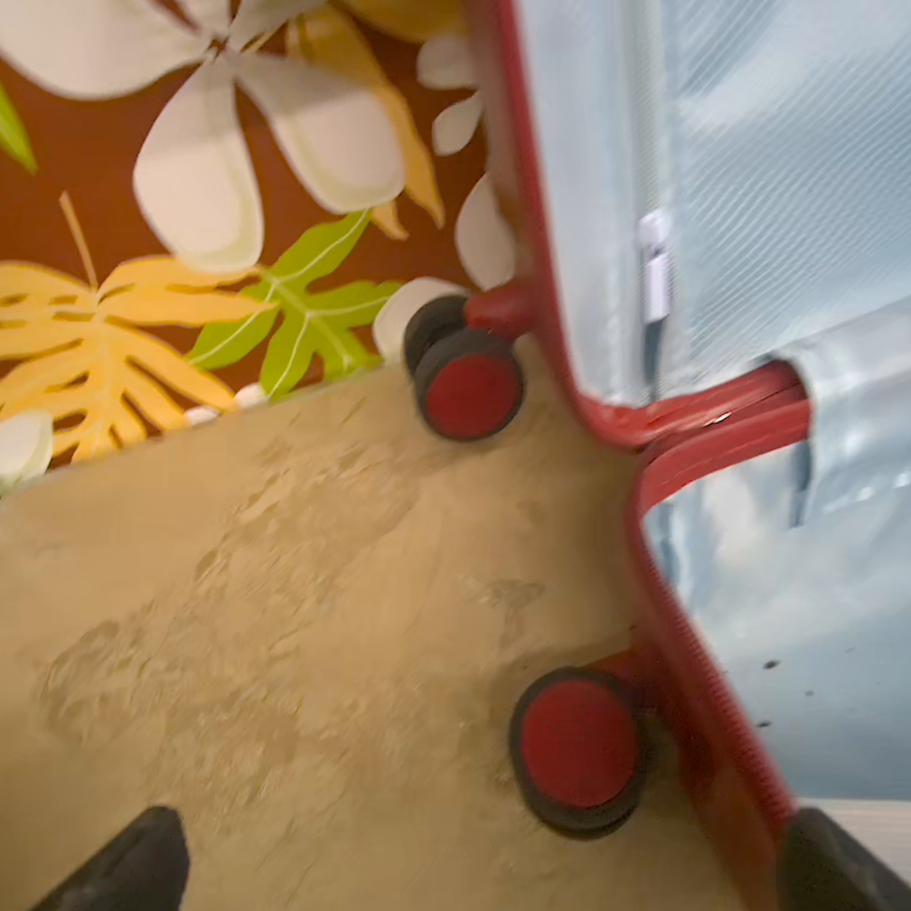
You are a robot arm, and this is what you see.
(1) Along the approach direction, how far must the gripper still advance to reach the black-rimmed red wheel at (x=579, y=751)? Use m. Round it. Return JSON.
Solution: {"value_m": 0.11}
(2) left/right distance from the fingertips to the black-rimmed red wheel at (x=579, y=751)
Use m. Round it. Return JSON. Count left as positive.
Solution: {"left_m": -0.04}
